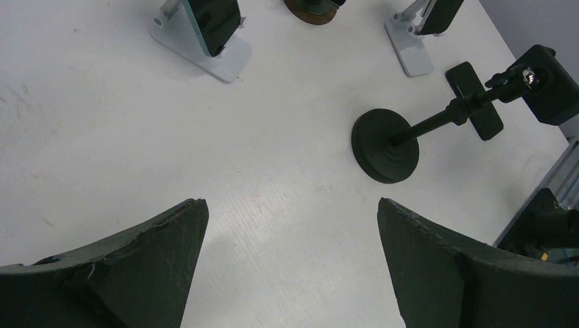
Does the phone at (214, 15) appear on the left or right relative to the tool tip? Left
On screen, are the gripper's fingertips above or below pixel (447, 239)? Above
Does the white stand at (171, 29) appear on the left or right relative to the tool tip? Left
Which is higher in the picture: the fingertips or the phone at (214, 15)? The phone at (214, 15)
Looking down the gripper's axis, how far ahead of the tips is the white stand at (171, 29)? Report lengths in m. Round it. 0.27 m
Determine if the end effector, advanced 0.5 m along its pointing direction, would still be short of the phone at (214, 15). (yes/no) No
